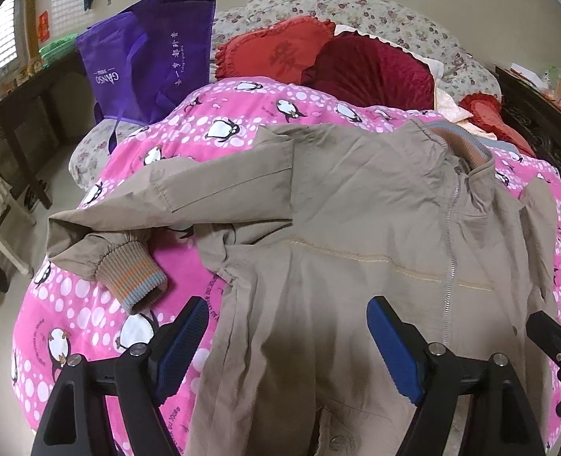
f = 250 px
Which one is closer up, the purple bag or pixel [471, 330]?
Pixel [471, 330].
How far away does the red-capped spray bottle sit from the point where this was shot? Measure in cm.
No red-capped spray bottle in this image.
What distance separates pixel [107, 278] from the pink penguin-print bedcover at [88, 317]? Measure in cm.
7.8cm.
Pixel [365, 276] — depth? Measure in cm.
22.2cm.
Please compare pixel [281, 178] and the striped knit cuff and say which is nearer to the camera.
The striped knit cuff.
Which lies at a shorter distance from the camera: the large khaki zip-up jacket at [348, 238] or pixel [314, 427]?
Pixel [314, 427].
